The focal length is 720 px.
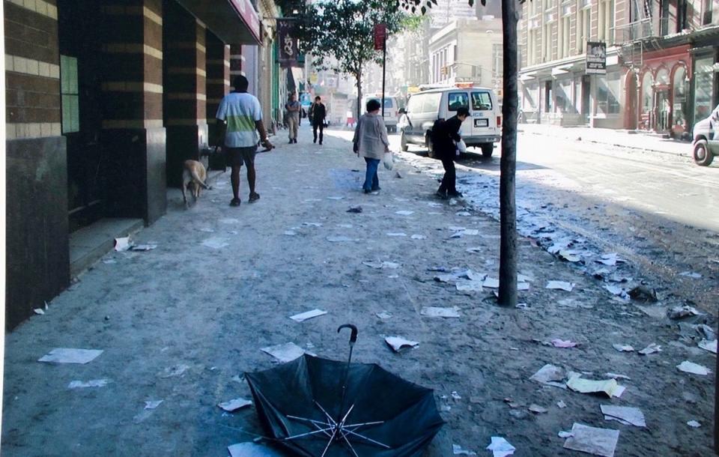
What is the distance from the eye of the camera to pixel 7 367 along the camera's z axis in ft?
13.8

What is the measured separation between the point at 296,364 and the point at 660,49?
37571mm

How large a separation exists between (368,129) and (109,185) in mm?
5472

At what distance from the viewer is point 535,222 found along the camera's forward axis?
10.2 m

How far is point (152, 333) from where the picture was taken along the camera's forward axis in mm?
4949

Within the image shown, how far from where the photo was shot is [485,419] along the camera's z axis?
375 centimetres

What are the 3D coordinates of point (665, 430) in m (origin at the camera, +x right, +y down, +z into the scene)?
(1.54, 1.02, 3.65)

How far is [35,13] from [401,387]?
374 centimetres

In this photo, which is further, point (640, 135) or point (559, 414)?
point (640, 135)

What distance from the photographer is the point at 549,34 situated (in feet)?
177

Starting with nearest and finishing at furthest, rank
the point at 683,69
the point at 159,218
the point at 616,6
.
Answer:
1. the point at 159,218
2. the point at 683,69
3. the point at 616,6

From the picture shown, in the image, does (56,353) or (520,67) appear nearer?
(56,353)

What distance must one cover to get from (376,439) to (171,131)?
10.2m

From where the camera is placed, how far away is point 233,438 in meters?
3.42

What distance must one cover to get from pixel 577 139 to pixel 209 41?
24.0 meters

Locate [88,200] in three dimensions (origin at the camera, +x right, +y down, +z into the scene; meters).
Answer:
(-3.05, -0.32, 8.16)

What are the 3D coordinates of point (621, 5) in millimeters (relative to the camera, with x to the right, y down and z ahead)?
(14840, -12632, 41094)

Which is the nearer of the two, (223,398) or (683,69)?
(223,398)

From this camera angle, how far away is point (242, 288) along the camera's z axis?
20.3 feet

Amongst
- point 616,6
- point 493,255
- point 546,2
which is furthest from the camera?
point 546,2

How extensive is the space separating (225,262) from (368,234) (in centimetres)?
227

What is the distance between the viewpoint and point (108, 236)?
24.6 feet

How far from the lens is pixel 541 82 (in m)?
55.9
